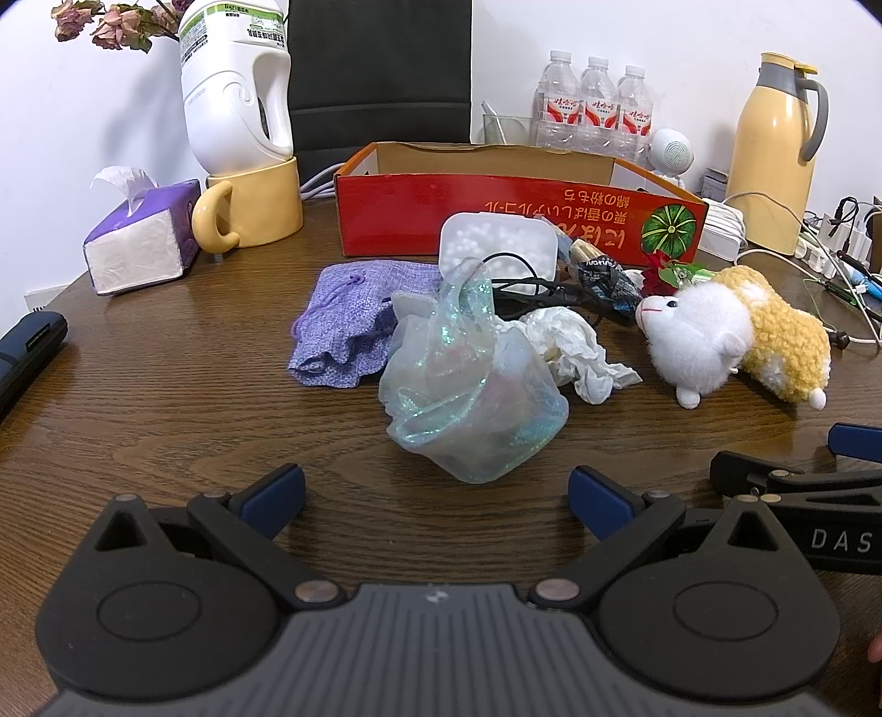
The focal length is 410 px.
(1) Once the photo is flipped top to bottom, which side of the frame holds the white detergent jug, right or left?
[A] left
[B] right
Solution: A
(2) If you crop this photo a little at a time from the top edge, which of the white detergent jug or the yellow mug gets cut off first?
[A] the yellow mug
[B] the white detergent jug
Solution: B
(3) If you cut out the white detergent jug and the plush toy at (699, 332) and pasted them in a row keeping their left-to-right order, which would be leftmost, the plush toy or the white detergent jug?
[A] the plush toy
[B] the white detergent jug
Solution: B
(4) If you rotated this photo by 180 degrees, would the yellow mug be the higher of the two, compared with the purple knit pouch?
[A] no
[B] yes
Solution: A
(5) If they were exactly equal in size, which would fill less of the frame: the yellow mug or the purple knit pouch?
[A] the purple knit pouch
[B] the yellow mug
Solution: B
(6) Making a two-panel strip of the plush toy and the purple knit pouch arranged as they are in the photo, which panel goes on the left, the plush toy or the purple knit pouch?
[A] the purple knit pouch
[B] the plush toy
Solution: A
